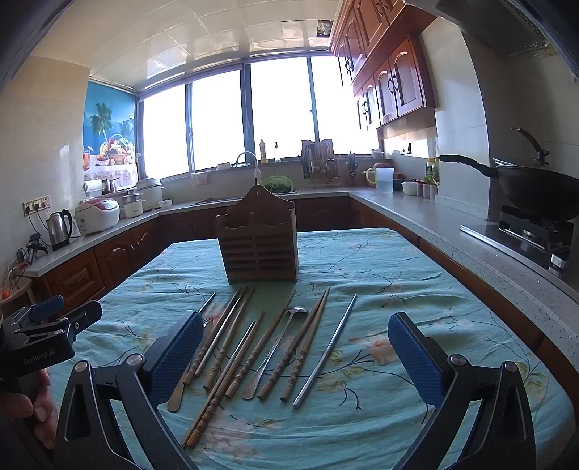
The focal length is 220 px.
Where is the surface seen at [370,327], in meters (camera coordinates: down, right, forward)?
(0.102, 0.098, 0.260)

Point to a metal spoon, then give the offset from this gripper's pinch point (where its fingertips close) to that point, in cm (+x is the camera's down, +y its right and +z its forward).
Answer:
(253, 383), offset (10.2, -4.2, 6.5)

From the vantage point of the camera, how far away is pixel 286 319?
0.981ft

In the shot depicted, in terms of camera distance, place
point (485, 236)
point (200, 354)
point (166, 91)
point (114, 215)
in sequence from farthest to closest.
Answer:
point (166, 91), point (114, 215), point (485, 236), point (200, 354)

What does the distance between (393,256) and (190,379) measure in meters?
0.45

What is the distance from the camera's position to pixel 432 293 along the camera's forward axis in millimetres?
301

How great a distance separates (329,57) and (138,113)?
2082 millimetres

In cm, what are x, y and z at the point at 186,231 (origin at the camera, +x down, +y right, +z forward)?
(-11.1, -75.7, 144.1)

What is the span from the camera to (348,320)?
280mm

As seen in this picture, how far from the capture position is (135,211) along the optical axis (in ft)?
4.41

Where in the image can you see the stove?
(508,242)

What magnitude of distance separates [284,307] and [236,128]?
1959mm

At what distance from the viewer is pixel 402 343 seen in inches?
3.50

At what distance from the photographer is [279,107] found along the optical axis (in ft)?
5.69

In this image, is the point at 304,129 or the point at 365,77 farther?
the point at 304,129

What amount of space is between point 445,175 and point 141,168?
2.57 metres

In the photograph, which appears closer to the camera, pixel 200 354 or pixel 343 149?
pixel 200 354

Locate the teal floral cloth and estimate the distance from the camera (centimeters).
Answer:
[380,274], 38.9 centimeters

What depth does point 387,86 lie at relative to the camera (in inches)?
38.30

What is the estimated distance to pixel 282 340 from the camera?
25.8 cm

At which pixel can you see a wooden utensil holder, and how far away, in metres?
[259,240], 0.380 metres
